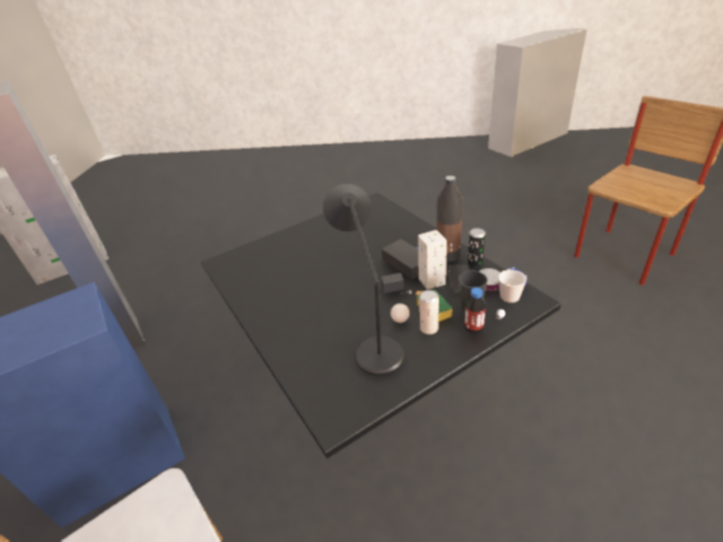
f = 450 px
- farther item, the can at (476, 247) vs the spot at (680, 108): The spot at (680, 108).
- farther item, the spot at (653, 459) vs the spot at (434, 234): The spot at (653, 459).
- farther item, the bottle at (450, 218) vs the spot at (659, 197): The spot at (659, 197).
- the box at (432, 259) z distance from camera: 146 centimeters.
